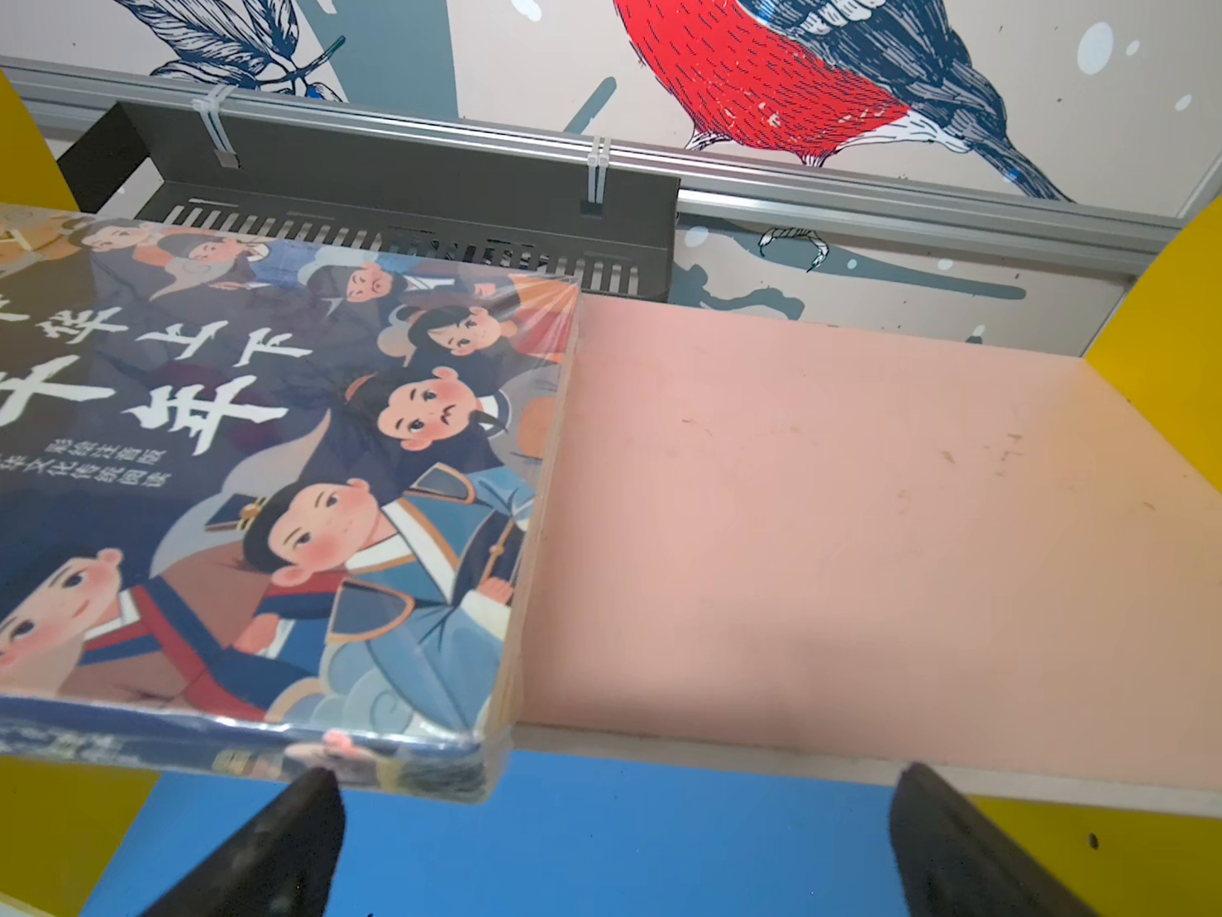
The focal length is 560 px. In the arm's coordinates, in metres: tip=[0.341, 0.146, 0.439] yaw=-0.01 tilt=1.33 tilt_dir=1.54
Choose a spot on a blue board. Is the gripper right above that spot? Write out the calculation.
Blue board: pixel (618, 866)
Spot straight below the gripper: (601, 849)
Error right in the image ~ 0.025 m
Error up in the image ~ 0.070 m, ignoring height (the point only appears below the landing spot because of the viewpoint)
Image right, in the arm's axes = (cos(yaw), sin(yaw)) = (cos(-0.01), sin(-0.01)) = (1.000, -0.010)
Image up, in the arm's axes = (-sin(yaw), cos(yaw)) = (0.010, 1.000)
Move = error right * image right + error up * image up = 0.025 * (1.000, -0.010) + 0.070 * (0.010, 1.000) = (0.026, 0.070) m
New position = tip + move = (0.341, 0.146) + (0.026, 0.070) = (0.367, 0.216) m
Distance to move = sqrt(0.026**2 + 0.070**2) = 0.075 m
Lined up (within 0.02 m)? 0.075 >= 0.02, so no
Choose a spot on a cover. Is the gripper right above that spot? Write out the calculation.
Cover: pixel (188, 453)
Spot straight below the gripper: (601, 849)
Error right in the image ~ -0.099 m
Error up in the image ~ 0.062 m
Image right, in the arm's axes = (cos(yaw), sin(yaw)) = (cos(-0.01), sin(-0.01)) = (1.000, -0.010)
Image up, in the arm's axes = (-sin(yaw), cos(yaw)) = (0.010, 1.000)
Move = error right * image right + error up * image up = -0.099 * (1.000, -0.010) + 0.062 * (0.010, 1.000) = (-0.098, 0.063) m
New position = tip + move = (0.341, 0.146) + (-0.098, 0.063) = (0.243, 0.209) m
Distance to move = sqrt((-0.098)**2 + 0.063**2) = 0.117 m
Lined up (within 0.02 m)? 0.117 >= 0.02, so no
